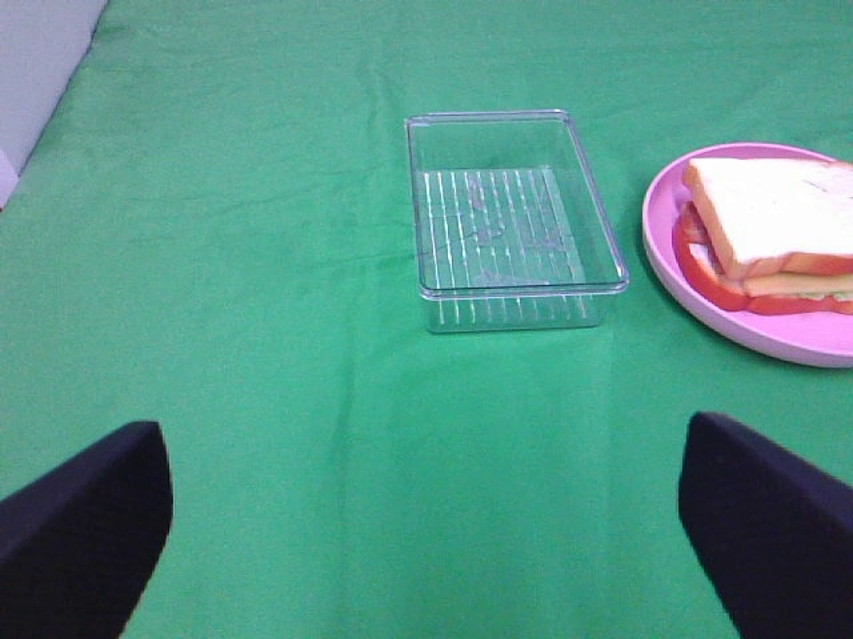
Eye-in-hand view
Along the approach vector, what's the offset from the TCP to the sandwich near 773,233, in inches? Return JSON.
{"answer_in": 12.7}
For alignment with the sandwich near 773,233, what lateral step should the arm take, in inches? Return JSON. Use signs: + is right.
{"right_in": 9.4}
